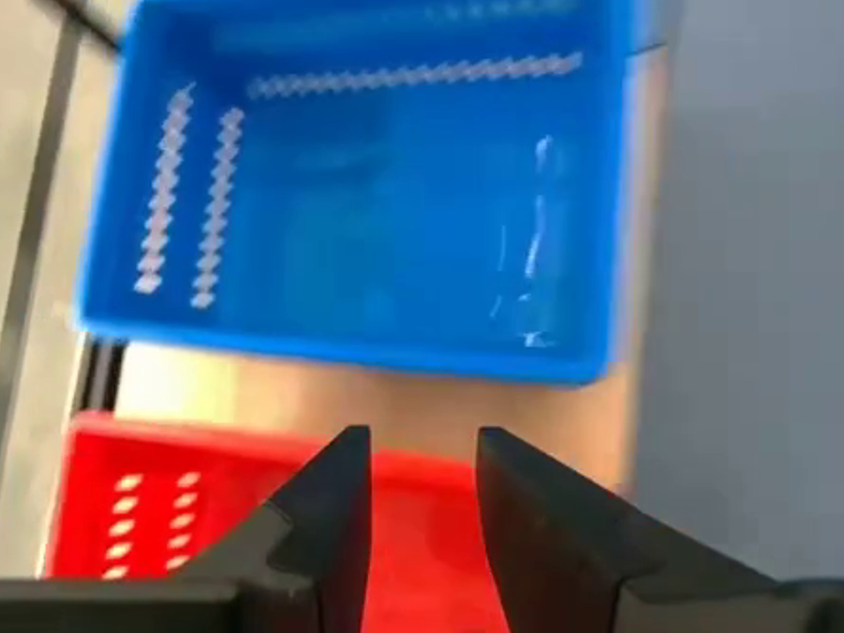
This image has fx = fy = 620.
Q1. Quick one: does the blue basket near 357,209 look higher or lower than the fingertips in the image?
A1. higher

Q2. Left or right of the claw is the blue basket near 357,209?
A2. left

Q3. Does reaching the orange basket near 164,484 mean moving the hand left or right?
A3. left

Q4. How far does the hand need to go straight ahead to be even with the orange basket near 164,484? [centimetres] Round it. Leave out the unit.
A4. 9

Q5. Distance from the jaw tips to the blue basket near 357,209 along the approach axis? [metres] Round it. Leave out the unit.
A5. 0.14

